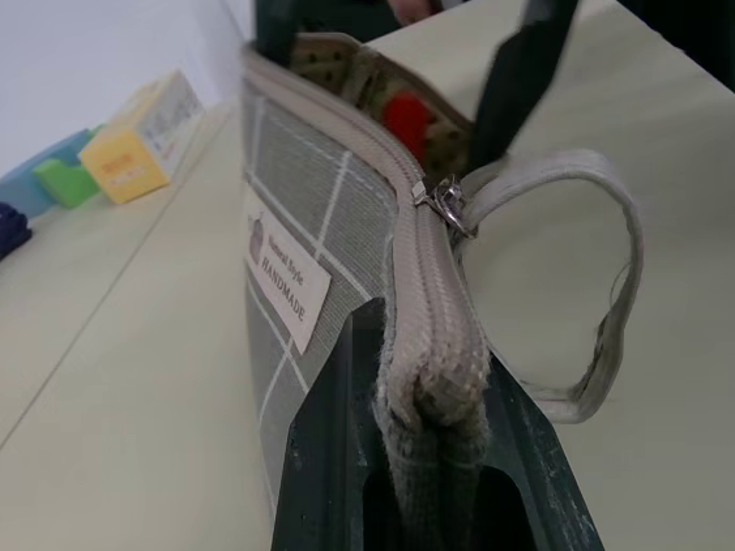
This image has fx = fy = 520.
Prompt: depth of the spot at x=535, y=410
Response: Approximately 0.070 m.

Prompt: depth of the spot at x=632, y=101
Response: Approximately 0.270 m.

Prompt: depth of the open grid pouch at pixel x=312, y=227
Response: Approximately 0.130 m.

